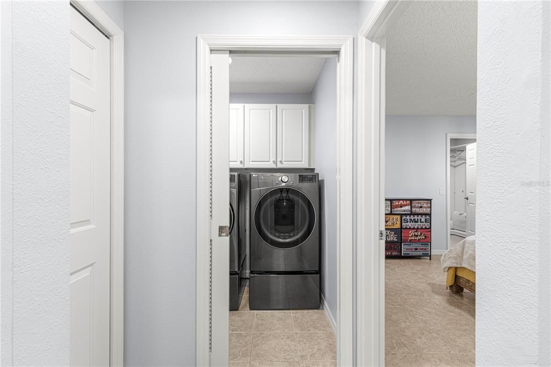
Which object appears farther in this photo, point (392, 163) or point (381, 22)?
point (392, 163)

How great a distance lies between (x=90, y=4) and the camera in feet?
4.87

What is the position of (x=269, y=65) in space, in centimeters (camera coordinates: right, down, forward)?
(-6, -123, 330)

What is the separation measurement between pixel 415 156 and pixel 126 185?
511 cm

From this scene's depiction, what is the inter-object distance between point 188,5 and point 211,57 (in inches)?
12.5

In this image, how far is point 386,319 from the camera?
2.94m

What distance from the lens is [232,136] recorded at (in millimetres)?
3932

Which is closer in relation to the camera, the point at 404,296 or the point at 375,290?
the point at 375,290

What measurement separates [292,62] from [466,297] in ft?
10.4

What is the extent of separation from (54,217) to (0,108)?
27 centimetres

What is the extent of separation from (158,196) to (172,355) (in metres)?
0.92

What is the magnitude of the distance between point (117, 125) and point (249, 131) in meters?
2.25

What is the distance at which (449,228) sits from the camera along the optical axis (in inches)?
223

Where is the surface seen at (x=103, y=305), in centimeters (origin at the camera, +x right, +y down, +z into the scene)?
(-91, 65, 168)

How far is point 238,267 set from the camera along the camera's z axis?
325cm

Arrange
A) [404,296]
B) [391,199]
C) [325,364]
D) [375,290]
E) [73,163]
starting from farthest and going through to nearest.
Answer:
[391,199], [404,296], [325,364], [375,290], [73,163]

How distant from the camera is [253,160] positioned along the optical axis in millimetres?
3959

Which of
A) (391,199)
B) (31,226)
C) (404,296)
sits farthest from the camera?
(391,199)

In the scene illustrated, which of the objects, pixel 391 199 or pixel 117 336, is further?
pixel 391 199

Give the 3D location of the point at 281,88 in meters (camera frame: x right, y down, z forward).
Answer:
(0.08, -1.22, 4.07)

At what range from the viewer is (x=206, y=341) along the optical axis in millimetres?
1827

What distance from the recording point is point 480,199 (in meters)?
0.65

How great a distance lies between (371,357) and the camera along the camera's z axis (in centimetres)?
171
